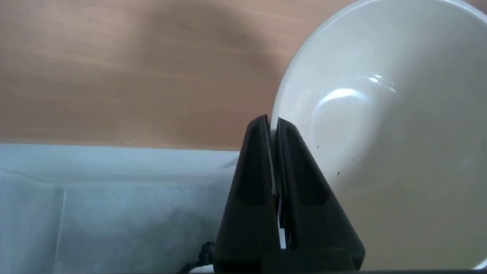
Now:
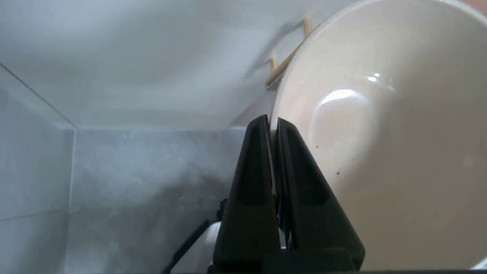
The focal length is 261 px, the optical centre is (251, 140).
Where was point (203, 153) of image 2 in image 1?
[188, 199]
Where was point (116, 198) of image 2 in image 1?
[102, 246]
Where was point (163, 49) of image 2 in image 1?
[142, 161]
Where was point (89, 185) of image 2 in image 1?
[77, 235]
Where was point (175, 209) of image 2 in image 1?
[160, 255]
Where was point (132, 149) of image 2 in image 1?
[120, 198]
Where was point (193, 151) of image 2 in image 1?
[179, 197]
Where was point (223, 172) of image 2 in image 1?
[209, 217]
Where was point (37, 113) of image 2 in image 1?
[28, 182]
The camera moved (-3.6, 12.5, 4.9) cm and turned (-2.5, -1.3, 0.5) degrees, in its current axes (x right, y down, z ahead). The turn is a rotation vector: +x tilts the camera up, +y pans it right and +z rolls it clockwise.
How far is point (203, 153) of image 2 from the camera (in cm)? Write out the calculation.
Match in image 1: (188, 199)
Lens distortion: small
Corrected for the turn = (188, 199) rotated by (2.5, 1.3, -0.5) degrees = (195, 187)
Parallax in y = 187 - 153 = 34 px
Pixels from centre = 187 - 140 = 47 px
Depth = (focal length * move down - pixels from centre * move ahead) / parallax = (261 * 12.5 - 47 * 4.9) / 34 = (3262.5 - 230.3) / 34 = 3032.2 / 34 = 89.2 cm
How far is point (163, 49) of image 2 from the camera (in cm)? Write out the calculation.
Match in image 1: (142, 161)
Lens distortion: small
Corrected for the turn = (142, 161) rotated by (2.5, 1.3, -0.5) degrees = (149, 150)
Parallax in y = 150 - 49 = 101 px
Pixels from centre = 150 - 140 = 10 px
Depth = (focal length * move down - pixels from centre * move ahead) / parallax = (261 * 12.5 - 10 * 4.9) / 101 = (3262.5 - 49) / 101 = 3213.5 / 101 = 31.8 cm
